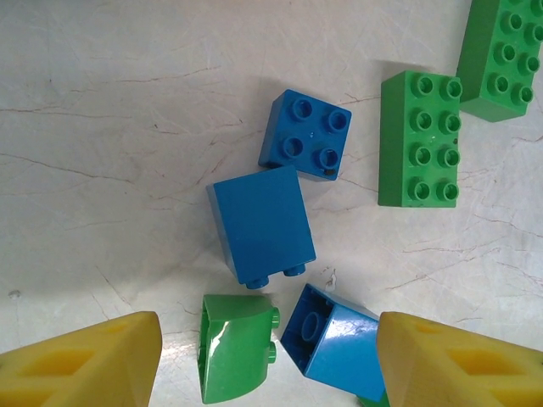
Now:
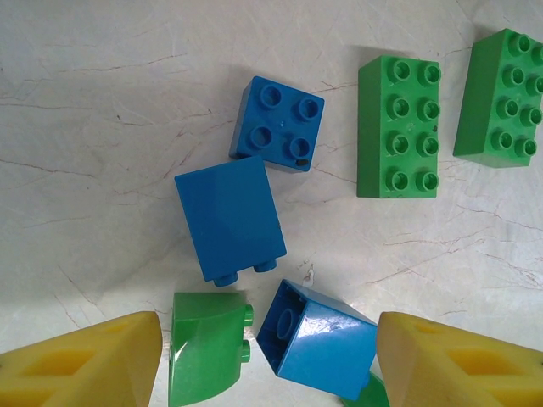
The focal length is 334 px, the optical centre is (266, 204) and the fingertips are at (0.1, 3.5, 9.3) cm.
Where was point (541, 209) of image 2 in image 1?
out of view
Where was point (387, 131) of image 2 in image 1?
[410, 142]
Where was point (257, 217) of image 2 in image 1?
[289, 224]
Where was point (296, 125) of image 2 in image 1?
[325, 136]
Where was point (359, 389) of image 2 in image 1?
[381, 391]
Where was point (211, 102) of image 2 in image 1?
[242, 112]
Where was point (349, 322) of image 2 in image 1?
[374, 326]
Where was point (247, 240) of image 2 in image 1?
[280, 245]
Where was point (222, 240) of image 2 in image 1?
[256, 245]
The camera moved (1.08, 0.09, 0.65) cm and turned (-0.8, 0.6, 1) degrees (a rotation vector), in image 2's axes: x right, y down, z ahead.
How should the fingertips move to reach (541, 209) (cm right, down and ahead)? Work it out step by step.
In image 1: out of view, so can't triangulate
Depth by eye ≈ 20.1 cm
Right of the camera ≈ 16.8 cm
Down from the camera ≈ 0.3 cm
Offset = (right, down, depth) - fingertips = (16.8, 0.3, 20.1) - (0.1, 3.5, 9.3) = (16.7, -3.2, 10.8) cm
Would the fingertips close on that exact spot? no
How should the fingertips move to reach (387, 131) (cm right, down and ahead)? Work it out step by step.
In image 1: (410, 142)
Lens distortion: small
Corrected for the turn = (410, 142) rotated by (0.8, -0.6, -1) degrees = (405, 135)
Shift in x = 405 - 387 = 18 px
Pixels from centre = 405 - 266 = 139 px
Depth = (focal length * move right - pixels from centre * move ahead) / shift = (334 * 1.08 - 139 * 0.65) / 18 = (360.72 - 90.35) / 18 = 270.37 / 18 = 15.0 cm
Right of the camera = (x - centre x) * depth / focal length = (387 - 266) * 15.0 / 334 = 5.4 cm
Down from the camera = (y - centre y) * depth / focal length = (131 - 204) * 15.0 / 334 = -3.3 cm
Offset = (right, down, depth) - fingertips = (5.4, -3.3, 15.0) - (0.1, 3.5, 9.3) = (5.3, -6.8, 5.7) cm
Would the fingertips close on that exact spot? no
